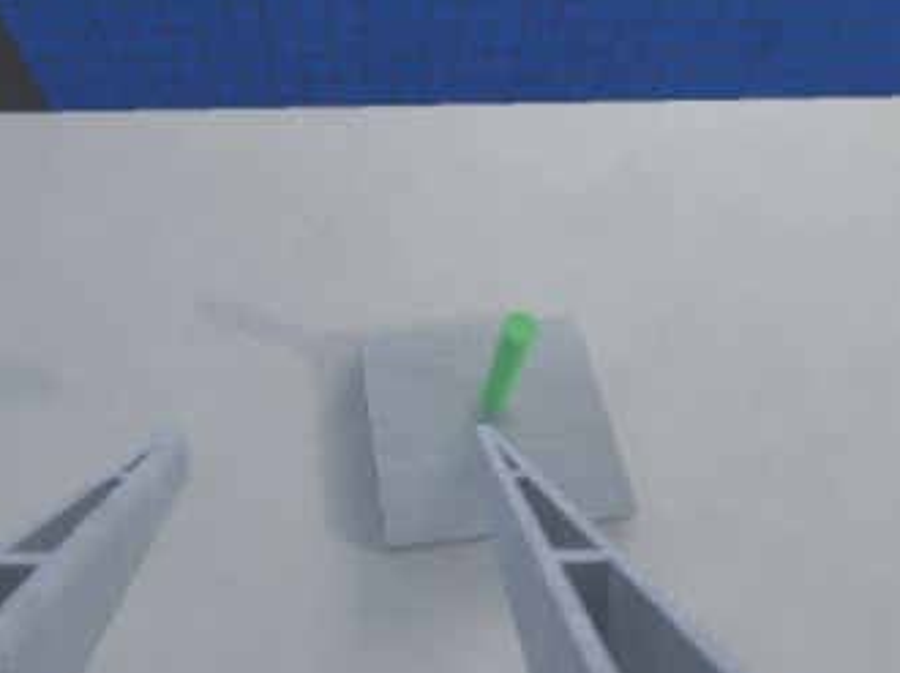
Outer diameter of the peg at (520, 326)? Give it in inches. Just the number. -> 0.4
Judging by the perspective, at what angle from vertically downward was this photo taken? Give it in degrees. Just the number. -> 29
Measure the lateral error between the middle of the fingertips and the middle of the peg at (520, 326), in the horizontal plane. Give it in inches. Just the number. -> 2.7
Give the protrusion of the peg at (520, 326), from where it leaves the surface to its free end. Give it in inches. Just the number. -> 2.1
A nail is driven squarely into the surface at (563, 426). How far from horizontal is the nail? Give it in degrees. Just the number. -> 90
